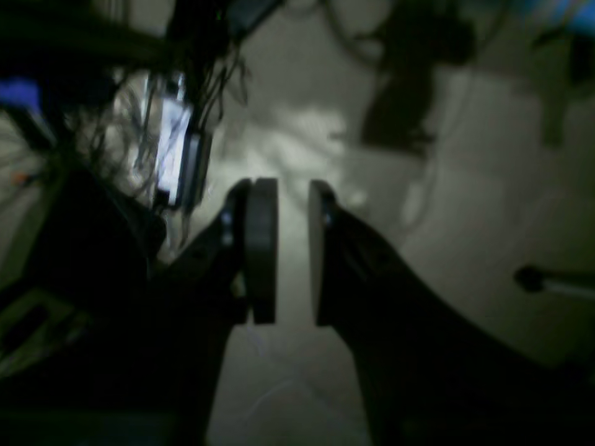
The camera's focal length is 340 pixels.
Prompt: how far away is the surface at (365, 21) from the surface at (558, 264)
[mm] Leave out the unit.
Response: 753

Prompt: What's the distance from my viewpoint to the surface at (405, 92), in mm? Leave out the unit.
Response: 744

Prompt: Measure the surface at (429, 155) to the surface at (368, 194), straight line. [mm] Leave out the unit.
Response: 161

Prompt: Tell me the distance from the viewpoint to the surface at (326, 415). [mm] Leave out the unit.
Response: 1035

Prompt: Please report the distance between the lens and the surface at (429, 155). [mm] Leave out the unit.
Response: 787

